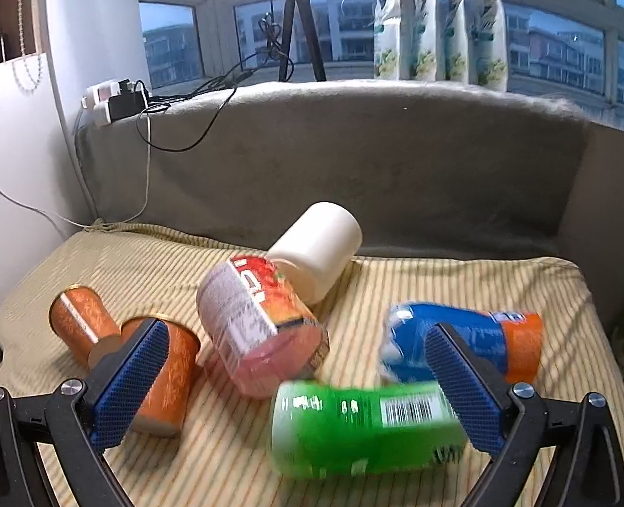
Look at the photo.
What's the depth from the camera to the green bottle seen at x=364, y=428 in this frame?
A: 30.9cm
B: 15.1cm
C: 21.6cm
B
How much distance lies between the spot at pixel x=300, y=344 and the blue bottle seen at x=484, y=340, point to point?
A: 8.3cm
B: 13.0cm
B
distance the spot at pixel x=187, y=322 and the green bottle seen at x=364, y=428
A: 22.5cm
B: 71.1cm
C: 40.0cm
A
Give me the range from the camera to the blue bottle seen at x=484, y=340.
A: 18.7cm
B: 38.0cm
A
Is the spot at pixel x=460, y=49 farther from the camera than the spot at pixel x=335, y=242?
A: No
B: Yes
B
